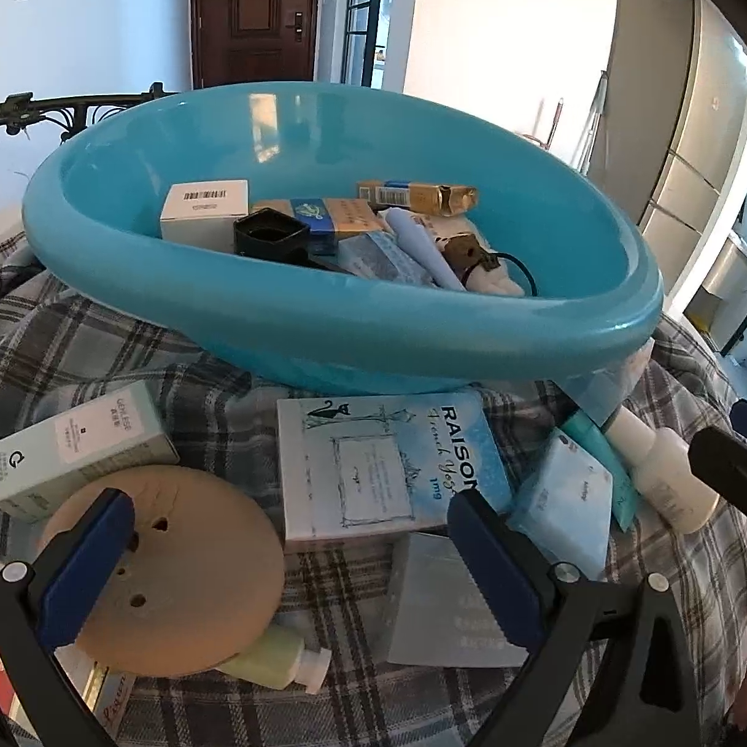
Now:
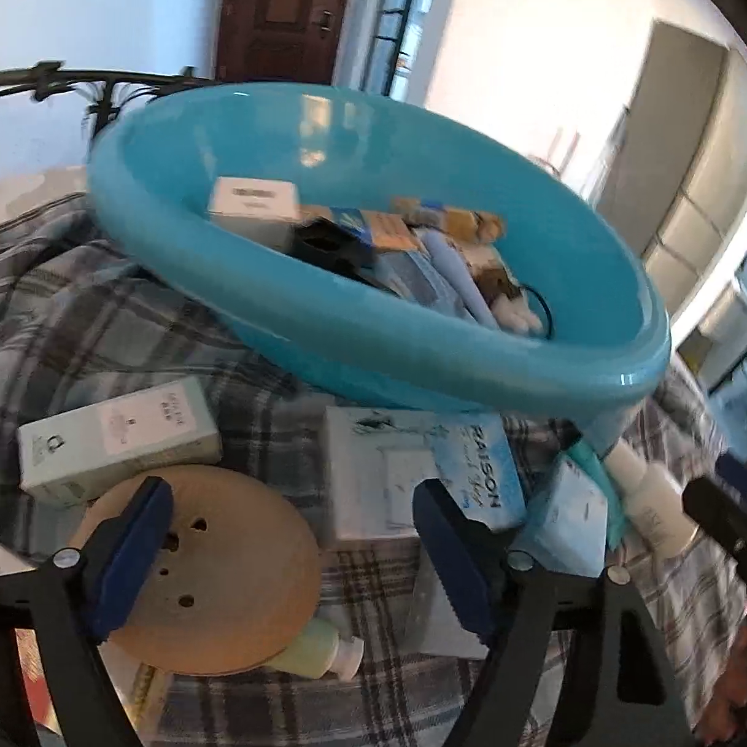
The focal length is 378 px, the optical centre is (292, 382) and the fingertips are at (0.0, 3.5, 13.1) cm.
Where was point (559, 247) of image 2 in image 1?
[536, 209]
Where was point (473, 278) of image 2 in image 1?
[441, 251]
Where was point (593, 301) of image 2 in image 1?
[576, 258]
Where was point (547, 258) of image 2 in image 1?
[524, 222]
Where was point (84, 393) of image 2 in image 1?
[47, 408]
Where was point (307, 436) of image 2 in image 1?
[263, 432]
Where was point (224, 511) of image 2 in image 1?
[186, 512]
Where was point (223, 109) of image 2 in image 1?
[168, 120]
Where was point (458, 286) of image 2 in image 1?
[425, 261]
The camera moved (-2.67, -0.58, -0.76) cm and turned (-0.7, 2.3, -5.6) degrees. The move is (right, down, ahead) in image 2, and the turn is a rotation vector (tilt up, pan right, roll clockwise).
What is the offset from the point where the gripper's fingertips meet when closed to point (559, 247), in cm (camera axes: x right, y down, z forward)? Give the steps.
In image 1: (536, 209)
Lens distortion: too large to triangulate
Estimated depth ≈ 22.4 cm
Right of the camera ≈ 20.7 cm
Down from the camera ≈ -10.4 cm
From the fingertips = (right, down, depth) - fingertips = (20.7, -10.4, 22.4) - (0.0, 3.5, 13.1) = (20.7, -13.9, 9.3) cm
Between the fingers? no
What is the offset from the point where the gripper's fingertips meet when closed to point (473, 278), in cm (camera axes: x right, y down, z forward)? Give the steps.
In image 1: (441, 251)
Lens distortion: too large to triangulate
Estimated depth ≈ 21.3 cm
Right of the camera ≈ 11.5 cm
Down from the camera ≈ -6.6 cm
From the fingertips = (right, down, depth) - fingertips = (11.5, -6.6, 21.3) - (0.0, 3.5, 13.1) = (11.5, -10.1, 8.2) cm
Between the fingers? no
